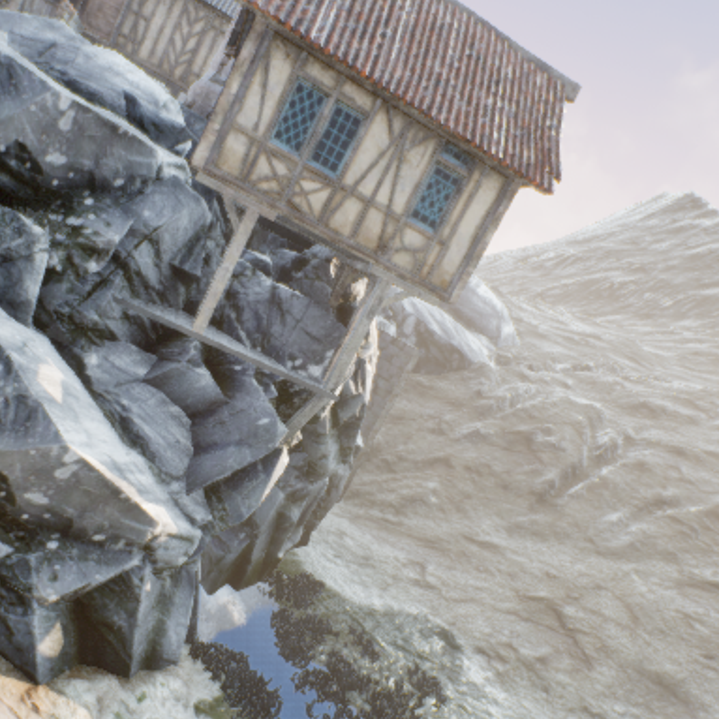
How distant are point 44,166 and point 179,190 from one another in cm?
315

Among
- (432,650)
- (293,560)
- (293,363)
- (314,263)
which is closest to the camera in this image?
(293,363)

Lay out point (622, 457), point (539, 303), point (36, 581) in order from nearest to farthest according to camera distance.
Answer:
point (36, 581), point (622, 457), point (539, 303)

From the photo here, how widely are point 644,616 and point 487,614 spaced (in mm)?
6642

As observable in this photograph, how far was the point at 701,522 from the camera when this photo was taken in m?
30.3

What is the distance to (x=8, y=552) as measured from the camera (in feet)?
30.7

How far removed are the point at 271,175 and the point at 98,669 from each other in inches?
398

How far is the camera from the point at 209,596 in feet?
53.3

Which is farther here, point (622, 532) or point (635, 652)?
point (622, 532)

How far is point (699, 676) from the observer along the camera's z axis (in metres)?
20.8

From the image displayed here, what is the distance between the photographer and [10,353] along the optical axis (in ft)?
28.0

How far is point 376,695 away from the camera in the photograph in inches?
596

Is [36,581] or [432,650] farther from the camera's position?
[432,650]

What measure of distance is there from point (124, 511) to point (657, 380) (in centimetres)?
5141

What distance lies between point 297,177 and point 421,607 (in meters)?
15.0

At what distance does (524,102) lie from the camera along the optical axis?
561 inches

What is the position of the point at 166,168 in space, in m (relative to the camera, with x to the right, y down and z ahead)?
(-4.16, -4.08, 12.61)

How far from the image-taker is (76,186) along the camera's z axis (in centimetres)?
1099

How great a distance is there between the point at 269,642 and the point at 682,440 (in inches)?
1280

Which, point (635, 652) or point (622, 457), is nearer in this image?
point (635, 652)

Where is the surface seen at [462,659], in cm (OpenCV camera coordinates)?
(305, 909, 1828)

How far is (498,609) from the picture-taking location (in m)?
21.5

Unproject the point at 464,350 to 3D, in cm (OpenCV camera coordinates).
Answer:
(696, -59, 4173)
